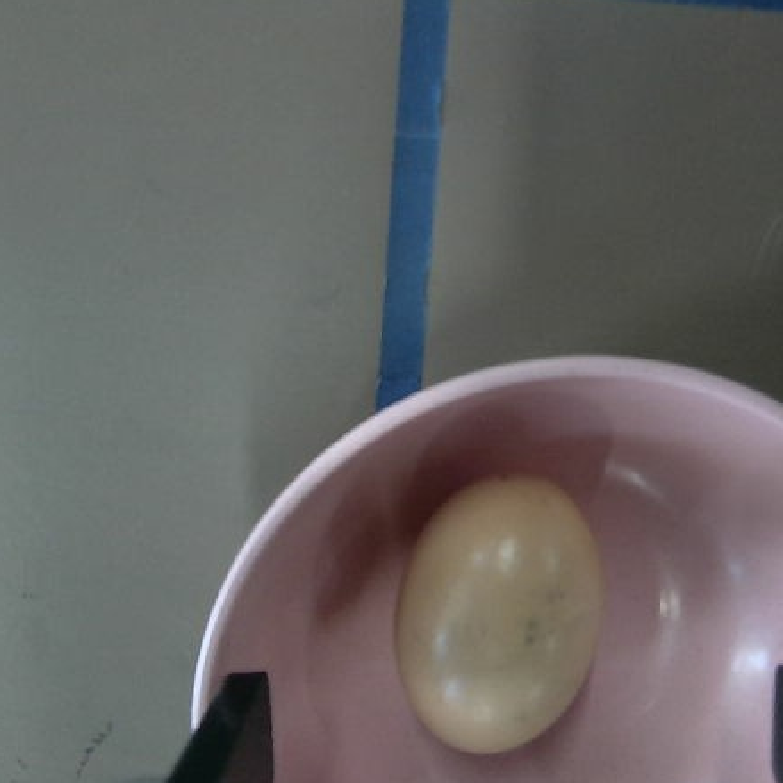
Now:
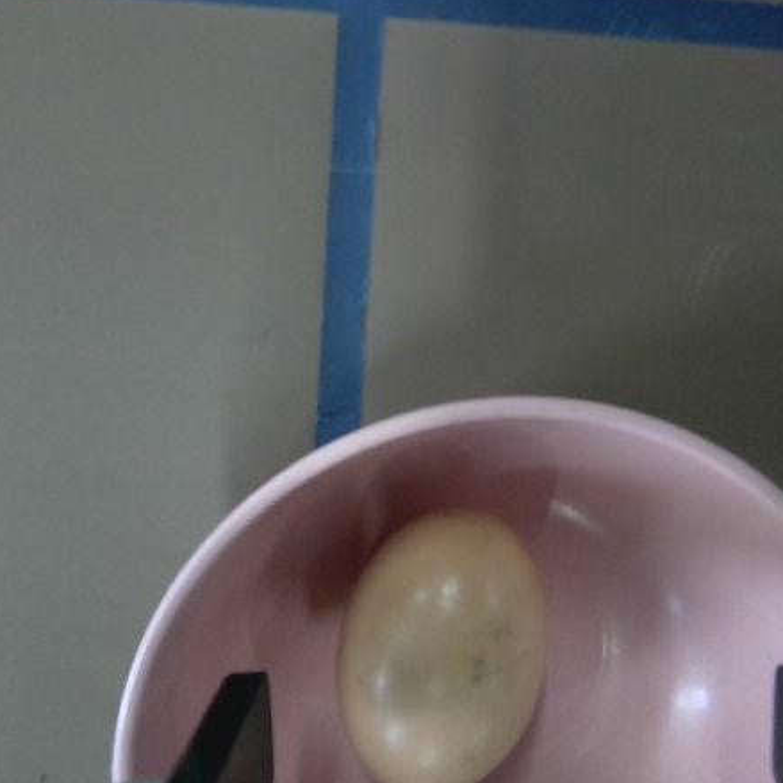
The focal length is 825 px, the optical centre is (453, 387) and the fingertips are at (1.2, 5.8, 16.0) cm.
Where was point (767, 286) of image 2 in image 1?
out of view
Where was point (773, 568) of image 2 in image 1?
out of view
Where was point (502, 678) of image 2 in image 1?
[556, 639]
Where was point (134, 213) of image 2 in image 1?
[203, 176]
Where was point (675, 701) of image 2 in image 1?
[730, 667]
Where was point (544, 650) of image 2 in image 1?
[600, 612]
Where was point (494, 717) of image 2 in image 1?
[548, 677]
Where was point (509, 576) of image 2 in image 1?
[565, 540]
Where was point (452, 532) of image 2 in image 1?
[508, 497]
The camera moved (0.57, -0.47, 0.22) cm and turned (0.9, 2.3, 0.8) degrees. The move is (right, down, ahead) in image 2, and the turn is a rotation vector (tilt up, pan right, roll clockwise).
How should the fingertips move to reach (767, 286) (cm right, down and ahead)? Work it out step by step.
In image 1: out of view, so can't triangulate
Depth ≈ 18.8 cm
Right of the camera = (x - centre x) * depth / focal length = (767 - 453) * 18.8 / 825 = 7.2 cm
Down from the camera = (y - centre y) * depth / focal length = (286 - 387) * 18.8 / 825 = -2.3 cm
From the fingertips = (right, down, depth) - fingertips = (7.2, -2.3, 18.8) - (1.2, 5.8, 16.0) = (6.0, -8.1, 2.8) cm
If I closed now, would that point be between the fingertips? no
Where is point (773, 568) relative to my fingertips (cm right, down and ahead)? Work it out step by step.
In image 1: out of view, so can't triangulate
Depth ≈ 15.0 cm
Right of the camera = (x - centre x) * depth / focal length = (773 - 453) * 15.0 / 825 = 5.8 cm
Down from the camera = (y - centre y) * depth / focal length = (568 - 387) * 15.0 / 825 = 3.3 cm
From the fingertips = (right, down, depth) - fingertips = (5.8, 3.3, 15.0) - (1.2, 5.8, 16.0) = (4.6, -2.5, -1.0) cm
If I closed now, would that point be between the fingertips? no
